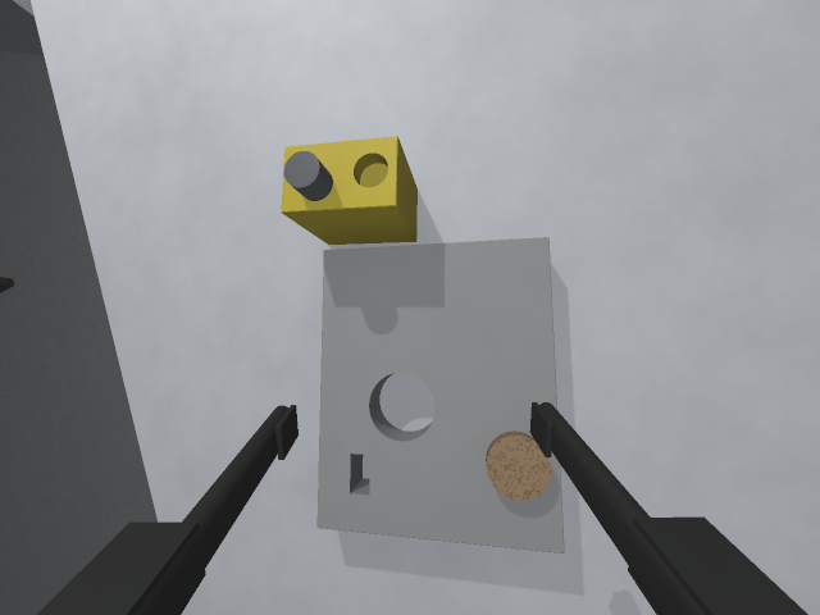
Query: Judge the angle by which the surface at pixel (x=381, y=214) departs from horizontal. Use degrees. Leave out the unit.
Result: 90
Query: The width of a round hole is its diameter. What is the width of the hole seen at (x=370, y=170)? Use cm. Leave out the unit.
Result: 2.1
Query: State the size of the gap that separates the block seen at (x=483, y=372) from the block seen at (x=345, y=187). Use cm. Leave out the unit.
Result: 1.0
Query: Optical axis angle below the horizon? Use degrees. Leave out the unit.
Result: 78
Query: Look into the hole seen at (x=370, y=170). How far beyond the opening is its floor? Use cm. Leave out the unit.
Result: 1.2
